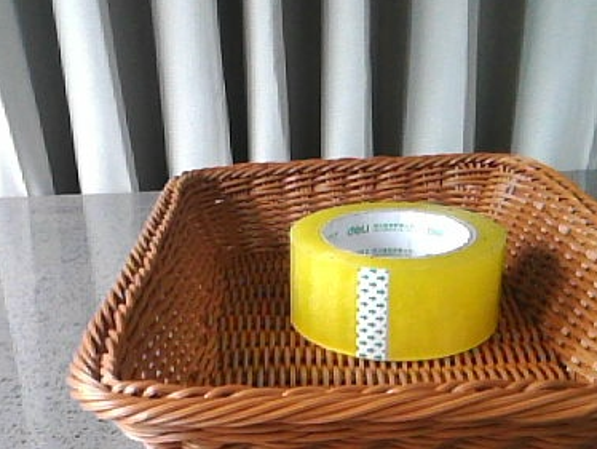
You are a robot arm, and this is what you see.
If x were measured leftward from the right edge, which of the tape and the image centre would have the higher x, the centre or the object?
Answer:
the centre
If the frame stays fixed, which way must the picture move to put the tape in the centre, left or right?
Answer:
left
